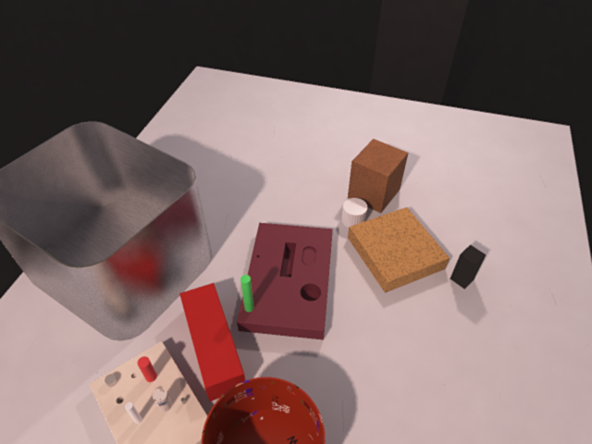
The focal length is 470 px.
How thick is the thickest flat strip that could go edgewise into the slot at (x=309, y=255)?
0.7 inches
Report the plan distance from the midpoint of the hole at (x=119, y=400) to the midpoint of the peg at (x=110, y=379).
1.0 inches
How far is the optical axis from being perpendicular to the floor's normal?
48 deg
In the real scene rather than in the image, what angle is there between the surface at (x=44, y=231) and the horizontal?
90 deg
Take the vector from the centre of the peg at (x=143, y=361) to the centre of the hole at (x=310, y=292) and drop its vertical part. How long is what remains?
8.4 inches
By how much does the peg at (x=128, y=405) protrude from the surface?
1.6 inches
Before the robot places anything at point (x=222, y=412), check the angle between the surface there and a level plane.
88 deg
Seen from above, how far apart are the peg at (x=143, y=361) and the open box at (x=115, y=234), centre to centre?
7.7 inches
